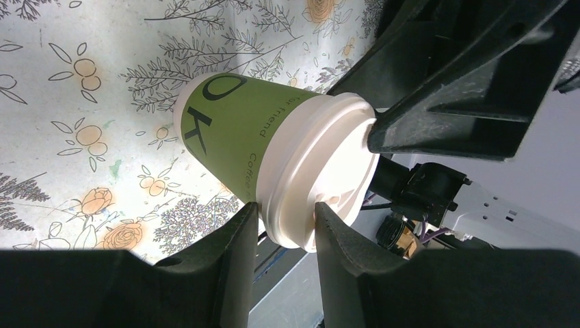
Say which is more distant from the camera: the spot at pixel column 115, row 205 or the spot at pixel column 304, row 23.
the spot at pixel column 304, row 23

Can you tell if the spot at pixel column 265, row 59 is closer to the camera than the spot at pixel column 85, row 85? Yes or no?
no

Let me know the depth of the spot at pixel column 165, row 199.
221 millimeters

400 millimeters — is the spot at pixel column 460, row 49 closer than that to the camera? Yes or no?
yes

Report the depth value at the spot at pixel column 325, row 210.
128 millimeters

